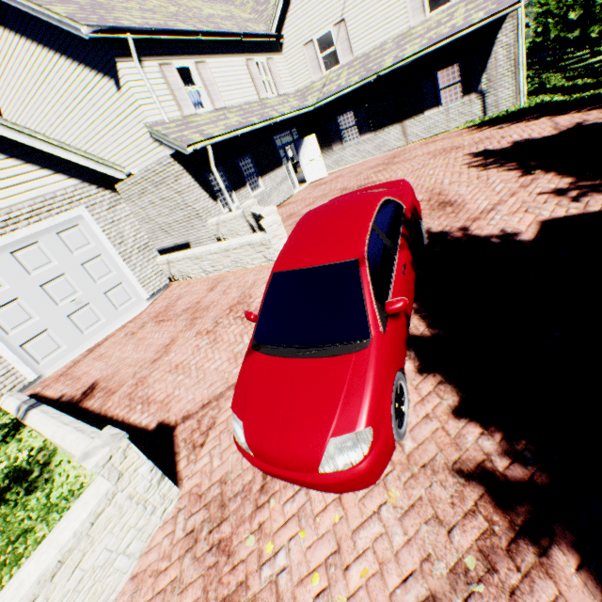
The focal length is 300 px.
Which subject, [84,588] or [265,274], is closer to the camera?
[84,588]

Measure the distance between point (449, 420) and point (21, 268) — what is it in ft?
30.3

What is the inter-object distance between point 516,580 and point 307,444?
1.80 metres

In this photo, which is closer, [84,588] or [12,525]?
[84,588]

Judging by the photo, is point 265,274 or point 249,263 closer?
point 265,274

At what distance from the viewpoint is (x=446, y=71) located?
1627cm

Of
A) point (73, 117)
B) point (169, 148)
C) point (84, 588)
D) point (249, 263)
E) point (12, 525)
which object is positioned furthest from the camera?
point (73, 117)

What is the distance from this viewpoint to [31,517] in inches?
183

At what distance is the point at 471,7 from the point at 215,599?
18.0m

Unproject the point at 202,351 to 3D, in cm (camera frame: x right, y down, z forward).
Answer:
(-194, 99, 595)

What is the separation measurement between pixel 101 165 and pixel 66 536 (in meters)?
8.35

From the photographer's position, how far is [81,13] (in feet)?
28.9

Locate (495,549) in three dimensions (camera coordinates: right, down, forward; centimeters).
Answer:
(154, 197, 239)

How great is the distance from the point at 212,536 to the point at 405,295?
3623mm

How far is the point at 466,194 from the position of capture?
6.29m

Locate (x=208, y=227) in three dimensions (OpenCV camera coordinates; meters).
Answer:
(-3.52, -2.80, 11.43)

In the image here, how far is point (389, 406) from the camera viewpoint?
2.88m

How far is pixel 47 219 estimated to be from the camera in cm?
747

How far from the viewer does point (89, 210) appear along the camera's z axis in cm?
823

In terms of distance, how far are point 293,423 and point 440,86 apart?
20.6m

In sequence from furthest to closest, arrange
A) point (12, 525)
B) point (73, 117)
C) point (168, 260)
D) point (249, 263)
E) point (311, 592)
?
point (73, 117) → point (168, 260) → point (249, 263) → point (12, 525) → point (311, 592)

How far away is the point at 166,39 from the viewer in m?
10.2

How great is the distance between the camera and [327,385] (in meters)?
2.99
